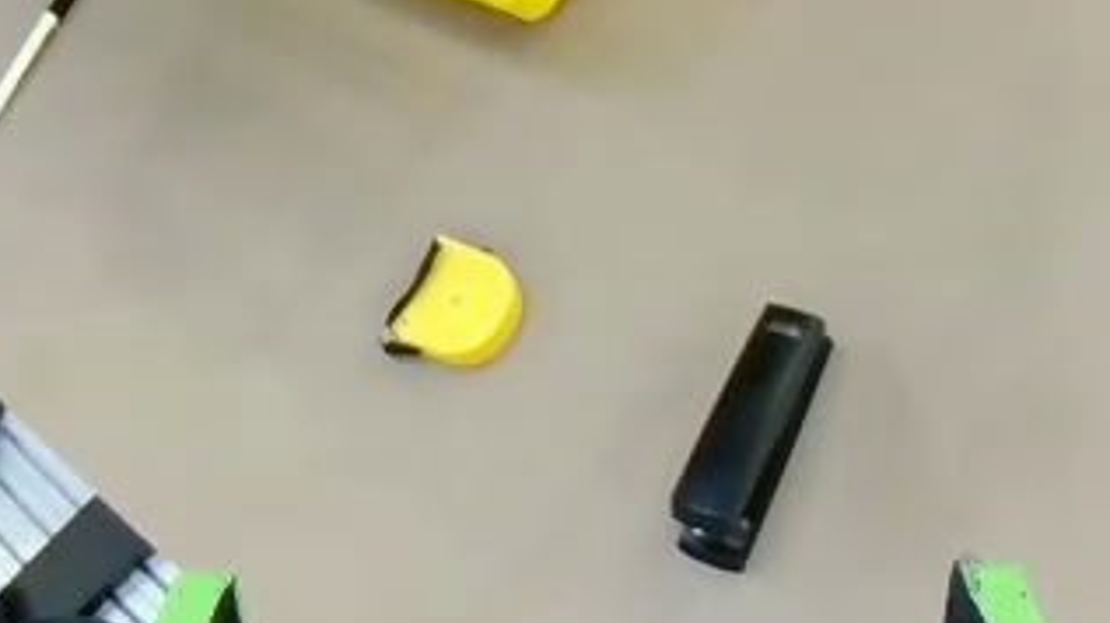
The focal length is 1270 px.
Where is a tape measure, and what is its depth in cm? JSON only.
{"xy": [453, 302], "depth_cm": 62.7}
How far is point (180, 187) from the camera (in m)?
0.746
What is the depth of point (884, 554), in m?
0.536
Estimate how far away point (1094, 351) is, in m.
0.556
